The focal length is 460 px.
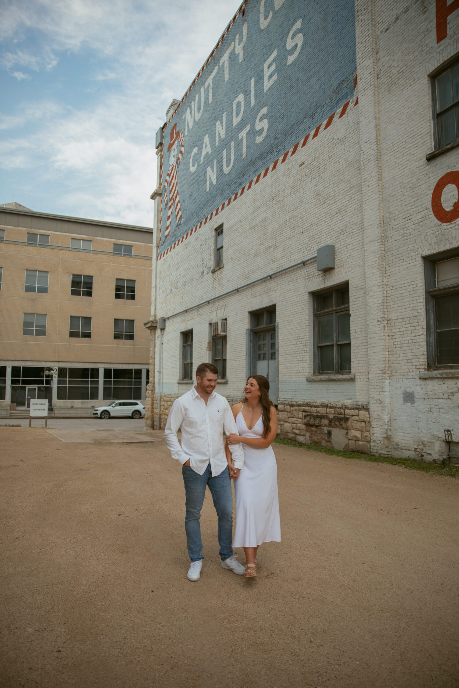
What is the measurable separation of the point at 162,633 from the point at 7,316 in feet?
133

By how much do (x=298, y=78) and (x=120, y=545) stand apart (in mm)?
12758

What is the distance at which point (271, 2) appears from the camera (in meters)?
14.1

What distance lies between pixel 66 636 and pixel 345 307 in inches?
359

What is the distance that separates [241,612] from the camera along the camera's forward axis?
10.5ft

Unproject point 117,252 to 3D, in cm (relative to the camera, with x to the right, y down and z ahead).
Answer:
(-1047, -852, 4303)

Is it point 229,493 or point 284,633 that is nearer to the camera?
point 284,633

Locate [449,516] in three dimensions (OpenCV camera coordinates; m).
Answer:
(2.57, 2.02, 5.38)

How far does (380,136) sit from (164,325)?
14.0 m

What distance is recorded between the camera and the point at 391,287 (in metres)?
9.16

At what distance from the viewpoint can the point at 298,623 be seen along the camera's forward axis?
3.04 meters

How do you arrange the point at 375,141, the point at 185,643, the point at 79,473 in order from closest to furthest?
1. the point at 185,643
2. the point at 79,473
3. the point at 375,141

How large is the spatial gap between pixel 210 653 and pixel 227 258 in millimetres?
14250

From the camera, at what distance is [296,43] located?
42.1 feet

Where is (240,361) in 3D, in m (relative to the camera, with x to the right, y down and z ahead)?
(0.36, 0.58, 14.94)

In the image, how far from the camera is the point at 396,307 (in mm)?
8984

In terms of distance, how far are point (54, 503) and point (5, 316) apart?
36790mm

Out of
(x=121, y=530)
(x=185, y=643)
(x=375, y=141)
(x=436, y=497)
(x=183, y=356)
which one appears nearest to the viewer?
(x=185, y=643)

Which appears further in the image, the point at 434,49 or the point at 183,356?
the point at 183,356

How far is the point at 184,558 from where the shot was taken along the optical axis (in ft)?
13.9

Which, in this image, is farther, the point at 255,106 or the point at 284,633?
the point at 255,106

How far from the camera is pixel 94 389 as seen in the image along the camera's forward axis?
40.8 metres

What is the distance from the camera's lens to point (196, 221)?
18.9 metres
